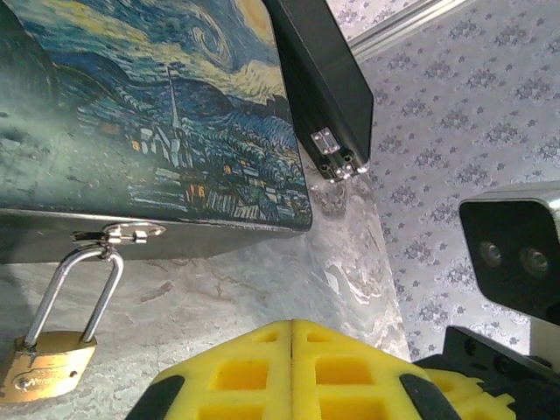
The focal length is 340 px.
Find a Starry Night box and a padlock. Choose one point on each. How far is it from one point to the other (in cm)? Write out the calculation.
Starry Night box: pixel (144, 109), depth ≈ 13.0 cm
Padlock: pixel (45, 363), depth ≈ 13.4 cm
Difference in the image plane ≈ 10.7 cm
Depth difference = 13.4 − 13.0 = 0.4 cm
Straight-line distance = √(difference in the image plane² + depth difference²) = √(10.7² + 0.4²) = 10.7 cm
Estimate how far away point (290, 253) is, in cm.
34.5
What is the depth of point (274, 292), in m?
0.306
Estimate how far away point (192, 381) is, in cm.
6.1
